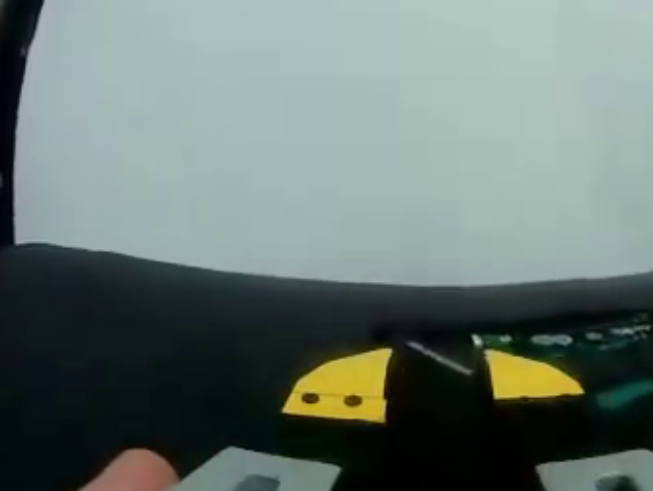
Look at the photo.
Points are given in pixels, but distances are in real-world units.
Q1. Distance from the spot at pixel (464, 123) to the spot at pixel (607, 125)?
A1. 26.2 cm

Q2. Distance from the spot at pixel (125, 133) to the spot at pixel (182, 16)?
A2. 16.5 cm

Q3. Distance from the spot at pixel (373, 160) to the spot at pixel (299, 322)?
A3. 26.4 cm

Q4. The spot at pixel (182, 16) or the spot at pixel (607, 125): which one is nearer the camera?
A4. the spot at pixel (182, 16)

